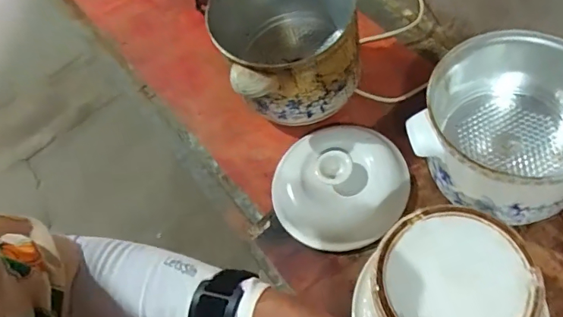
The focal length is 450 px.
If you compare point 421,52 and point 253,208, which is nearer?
point 253,208

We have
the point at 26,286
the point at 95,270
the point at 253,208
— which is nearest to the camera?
the point at 26,286

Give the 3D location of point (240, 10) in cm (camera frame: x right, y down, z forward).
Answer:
(-7.1, -26.9, 82.7)

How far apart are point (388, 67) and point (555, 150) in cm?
37.8

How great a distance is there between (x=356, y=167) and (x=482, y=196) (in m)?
0.199

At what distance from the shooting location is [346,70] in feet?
2.327

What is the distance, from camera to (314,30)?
0.861m

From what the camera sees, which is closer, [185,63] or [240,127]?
[240,127]

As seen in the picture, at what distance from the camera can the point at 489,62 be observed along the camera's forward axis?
61.1 cm

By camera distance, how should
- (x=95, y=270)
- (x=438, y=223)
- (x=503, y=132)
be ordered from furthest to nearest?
(x=503, y=132) → (x=438, y=223) → (x=95, y=270)

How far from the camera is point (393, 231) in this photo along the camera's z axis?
0.506 metres

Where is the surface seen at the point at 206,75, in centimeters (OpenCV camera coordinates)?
(-14.9, -17.0, 94.4)

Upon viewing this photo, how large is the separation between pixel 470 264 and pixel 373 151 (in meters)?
0.268

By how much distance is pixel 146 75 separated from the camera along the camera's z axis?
3.245ft

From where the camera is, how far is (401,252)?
479mm

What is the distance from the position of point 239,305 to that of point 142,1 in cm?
97.0

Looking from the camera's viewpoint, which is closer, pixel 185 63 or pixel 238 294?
pixel 238 294

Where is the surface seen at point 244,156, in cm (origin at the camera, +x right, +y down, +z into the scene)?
(-6.3, -0.4, 82.0)

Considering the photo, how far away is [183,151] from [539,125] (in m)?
0.621

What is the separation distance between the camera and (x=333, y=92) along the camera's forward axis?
0.727 m

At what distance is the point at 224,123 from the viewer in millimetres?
866

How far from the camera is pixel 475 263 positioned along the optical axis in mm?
452

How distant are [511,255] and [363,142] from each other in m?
0.298
